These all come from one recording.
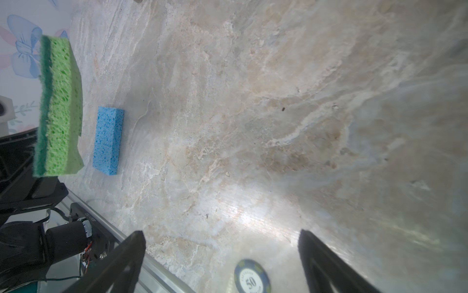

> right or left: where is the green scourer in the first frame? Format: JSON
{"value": "left"}
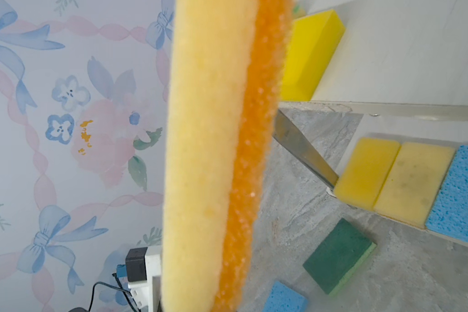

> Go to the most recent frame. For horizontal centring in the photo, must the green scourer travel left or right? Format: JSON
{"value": "left"}
